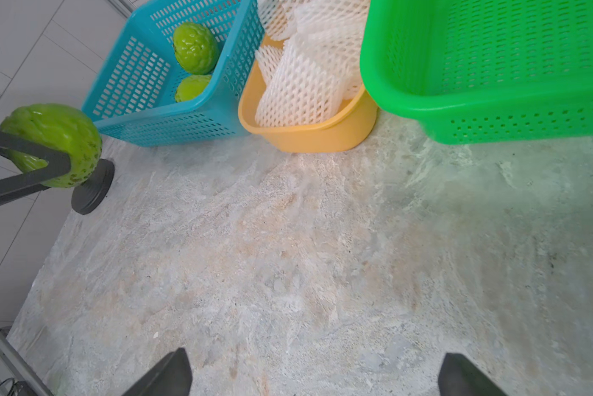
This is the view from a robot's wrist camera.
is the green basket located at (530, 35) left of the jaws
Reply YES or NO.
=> NO
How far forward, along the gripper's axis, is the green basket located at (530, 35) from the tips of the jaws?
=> 247mm.
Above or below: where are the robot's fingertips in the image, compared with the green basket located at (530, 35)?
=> Below.
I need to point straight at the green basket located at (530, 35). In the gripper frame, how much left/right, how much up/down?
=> 204mm right / 99mm up.
